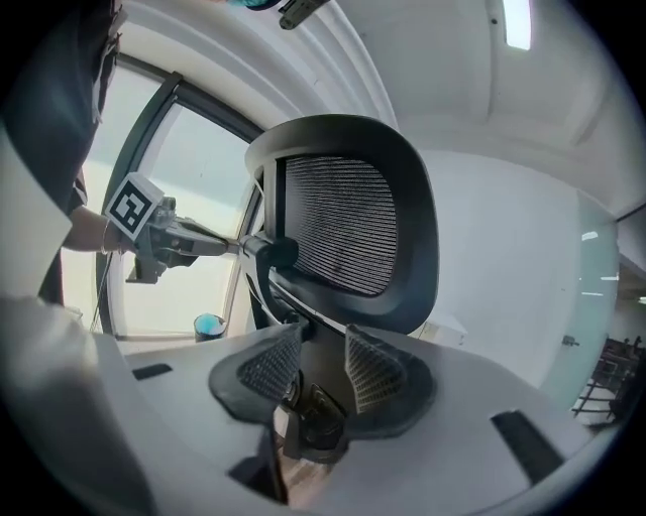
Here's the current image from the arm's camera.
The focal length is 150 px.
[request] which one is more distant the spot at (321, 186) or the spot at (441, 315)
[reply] spot at (441, 315)
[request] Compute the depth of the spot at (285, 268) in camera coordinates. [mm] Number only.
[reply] 183
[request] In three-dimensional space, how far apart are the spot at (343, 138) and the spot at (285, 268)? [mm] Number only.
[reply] 149
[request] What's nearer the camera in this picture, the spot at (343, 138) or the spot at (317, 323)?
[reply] spot at (343, 138)
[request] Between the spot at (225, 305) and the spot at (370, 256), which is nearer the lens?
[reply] spot at (370, 256)
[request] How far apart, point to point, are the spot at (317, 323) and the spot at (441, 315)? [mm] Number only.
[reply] 1244
